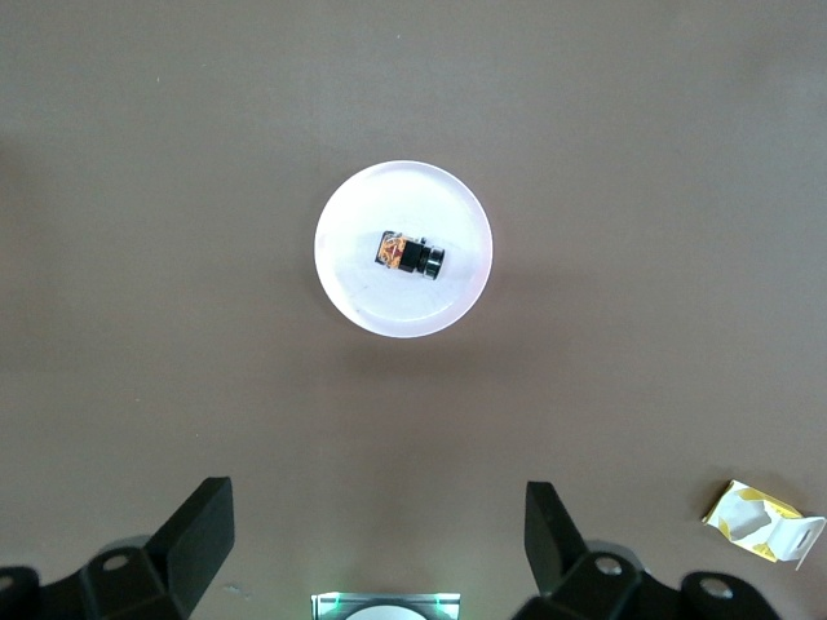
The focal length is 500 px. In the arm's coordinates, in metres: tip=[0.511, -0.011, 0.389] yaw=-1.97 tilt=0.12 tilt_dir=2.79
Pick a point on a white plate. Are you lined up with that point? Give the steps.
White plate: at (411, 199)
Going straight down, the gripper lands at: (400, 282)
Offset right in the picture ≈ 0.014 m
Offset up in the picture ≈ 0.088 m
Picture right, in the arm's axes = (cos(yaw), sin(yaw)) = (cos(-1.97), sin(-1.97)) = (-0.389, -0.921)
Picture up, in the arm's axes = (-sin(yaw), cos(yaw)) = (0.921, -0.389)
Move = offset right × picture right + offset up × picture up = 0.014 × (-0.389, -0.921) + 0.088 × (0.921, -0.389) = (0.076, -0.047) m
Target = tip + move = (0.511, -0.011) + (0.076, -0.047) = (0.587, -0.058) m
Distance to move = √(0.076² + (-0.047)²) = 0.089 m
Lined up (within 0.02 m)? 0.089 ≥ 0.02, so no
